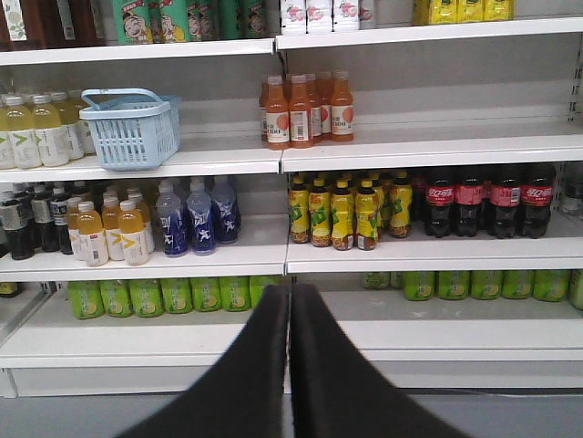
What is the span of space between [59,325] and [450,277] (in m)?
1.236

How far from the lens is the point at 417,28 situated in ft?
3.362

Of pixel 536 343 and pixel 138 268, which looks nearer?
pixel 138 268

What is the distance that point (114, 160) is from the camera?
1.140m

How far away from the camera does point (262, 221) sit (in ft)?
4.532

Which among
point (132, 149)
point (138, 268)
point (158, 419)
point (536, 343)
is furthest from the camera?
point (536, 343)

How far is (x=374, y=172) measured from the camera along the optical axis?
3.835 ft

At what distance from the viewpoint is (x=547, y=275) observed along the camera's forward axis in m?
1.398

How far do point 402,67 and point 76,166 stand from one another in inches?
39.22

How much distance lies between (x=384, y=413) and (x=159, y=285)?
1286mm

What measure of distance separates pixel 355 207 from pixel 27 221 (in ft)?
3.294

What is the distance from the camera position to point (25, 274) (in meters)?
1.320

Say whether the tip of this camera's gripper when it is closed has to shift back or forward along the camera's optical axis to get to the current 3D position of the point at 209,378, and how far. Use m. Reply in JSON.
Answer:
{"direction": "back", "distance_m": 0.047}

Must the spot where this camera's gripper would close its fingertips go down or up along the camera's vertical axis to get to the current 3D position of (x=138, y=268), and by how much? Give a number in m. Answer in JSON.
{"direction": "down", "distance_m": 0.131}

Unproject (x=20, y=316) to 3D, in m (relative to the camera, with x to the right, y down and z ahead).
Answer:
(-0.921, 0.379, 1.554)

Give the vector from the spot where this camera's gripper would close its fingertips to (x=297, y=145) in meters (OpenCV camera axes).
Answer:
(0.018, -0.176, 0.980)

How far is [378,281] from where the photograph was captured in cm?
136.9

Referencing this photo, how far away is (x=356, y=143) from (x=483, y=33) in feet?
1.228

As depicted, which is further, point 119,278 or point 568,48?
point 568,48

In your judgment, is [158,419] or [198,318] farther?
[198,318]

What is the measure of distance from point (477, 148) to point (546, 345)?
1.951 ft

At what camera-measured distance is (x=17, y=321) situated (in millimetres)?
1526

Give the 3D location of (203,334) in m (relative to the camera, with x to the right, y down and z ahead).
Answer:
(-0.237, 0.355, 1.243)

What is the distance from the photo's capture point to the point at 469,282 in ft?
4.829

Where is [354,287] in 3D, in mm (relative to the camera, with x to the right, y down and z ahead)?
(200, 256, 1396)

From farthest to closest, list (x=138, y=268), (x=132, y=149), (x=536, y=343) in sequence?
1. (x=536, y=343)
2. (x=138, y=268)
3. (x=132, y=149)

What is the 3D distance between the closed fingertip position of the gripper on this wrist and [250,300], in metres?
1.187
